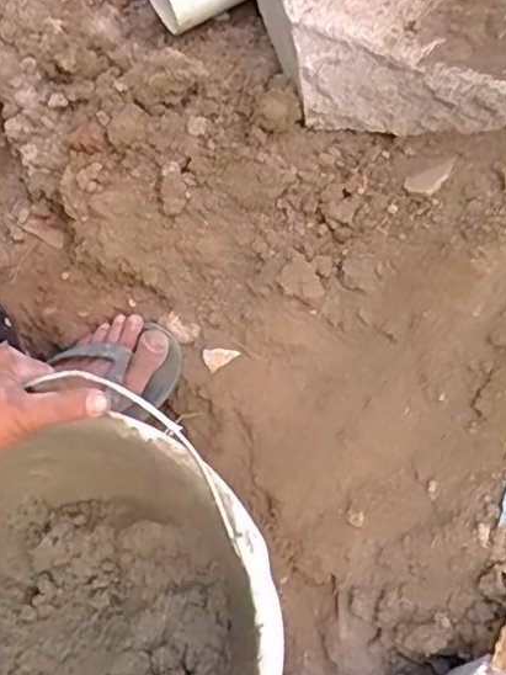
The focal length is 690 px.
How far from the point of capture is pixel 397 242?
2.000 feet

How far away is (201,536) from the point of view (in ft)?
1.764

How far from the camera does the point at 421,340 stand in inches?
23.98

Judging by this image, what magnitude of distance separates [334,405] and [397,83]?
0.935ft

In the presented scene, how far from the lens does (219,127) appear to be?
0.647m

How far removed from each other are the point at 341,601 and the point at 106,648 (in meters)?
0.223

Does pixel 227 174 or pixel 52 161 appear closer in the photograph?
pixel 227 174

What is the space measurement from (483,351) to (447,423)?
6.7 centimetres

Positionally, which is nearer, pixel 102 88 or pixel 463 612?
pixel 463 612

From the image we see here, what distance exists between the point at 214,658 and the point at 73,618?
5.25 inches

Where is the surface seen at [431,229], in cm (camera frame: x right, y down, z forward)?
(15.3, -9.3, 60.6)

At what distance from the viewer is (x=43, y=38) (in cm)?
69.6

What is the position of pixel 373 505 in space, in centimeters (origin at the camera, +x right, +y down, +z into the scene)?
(10.9, 15.2, 62.7)

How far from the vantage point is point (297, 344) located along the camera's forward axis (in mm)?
650

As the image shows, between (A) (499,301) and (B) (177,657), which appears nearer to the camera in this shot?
(B) (177,657)

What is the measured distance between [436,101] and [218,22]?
24.0 centimetres

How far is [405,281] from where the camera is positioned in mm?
609

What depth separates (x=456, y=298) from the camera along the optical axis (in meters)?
0.593

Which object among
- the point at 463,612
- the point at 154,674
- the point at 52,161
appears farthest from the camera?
the point at 52,161

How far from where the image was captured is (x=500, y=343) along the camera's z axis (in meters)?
0.579

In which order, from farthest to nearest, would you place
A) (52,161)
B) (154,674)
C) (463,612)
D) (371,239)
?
(52,161) > (371,239) > (463,612) > (154,674)

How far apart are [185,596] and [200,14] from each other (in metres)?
0.526

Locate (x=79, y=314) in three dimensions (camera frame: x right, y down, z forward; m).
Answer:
(-0.185, -0.024, 0.727)
